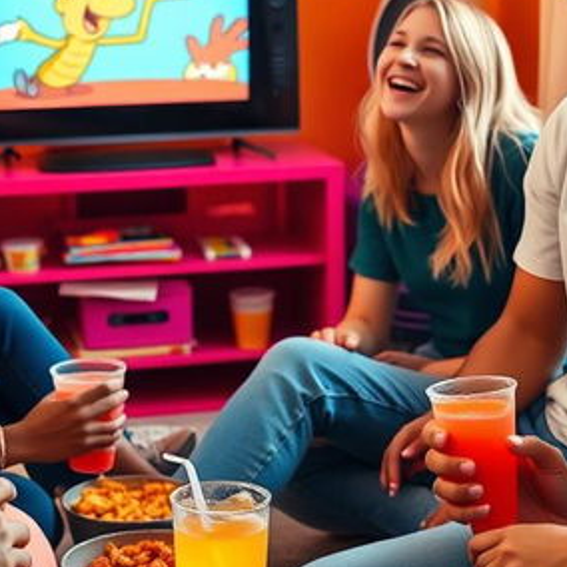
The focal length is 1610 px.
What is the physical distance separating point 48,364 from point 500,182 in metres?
0.83

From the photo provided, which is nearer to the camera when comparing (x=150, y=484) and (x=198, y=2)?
(x=150, y=484)

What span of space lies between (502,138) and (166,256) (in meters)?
1.76

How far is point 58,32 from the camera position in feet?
14.7

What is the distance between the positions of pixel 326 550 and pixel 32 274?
5.01 feet

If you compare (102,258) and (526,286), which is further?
(102,258)

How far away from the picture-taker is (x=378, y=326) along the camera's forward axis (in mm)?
3023

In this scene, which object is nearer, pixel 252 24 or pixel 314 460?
pixel 314 460

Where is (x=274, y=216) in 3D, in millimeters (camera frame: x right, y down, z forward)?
(-28, -211, 5074)

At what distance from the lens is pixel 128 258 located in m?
4.43

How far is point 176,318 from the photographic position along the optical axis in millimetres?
4481

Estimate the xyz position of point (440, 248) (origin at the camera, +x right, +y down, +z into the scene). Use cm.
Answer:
(27, -6, 281)

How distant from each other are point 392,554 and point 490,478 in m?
0.26

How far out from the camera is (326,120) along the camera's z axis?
203 inches

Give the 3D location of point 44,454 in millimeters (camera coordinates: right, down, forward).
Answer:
(-339, 241, 2301)

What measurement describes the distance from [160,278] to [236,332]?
27 cm

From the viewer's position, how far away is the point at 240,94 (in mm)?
4656

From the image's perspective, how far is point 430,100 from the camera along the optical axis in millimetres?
2900

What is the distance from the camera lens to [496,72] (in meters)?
2.90

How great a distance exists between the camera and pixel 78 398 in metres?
2.28

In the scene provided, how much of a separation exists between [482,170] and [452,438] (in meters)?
1.00
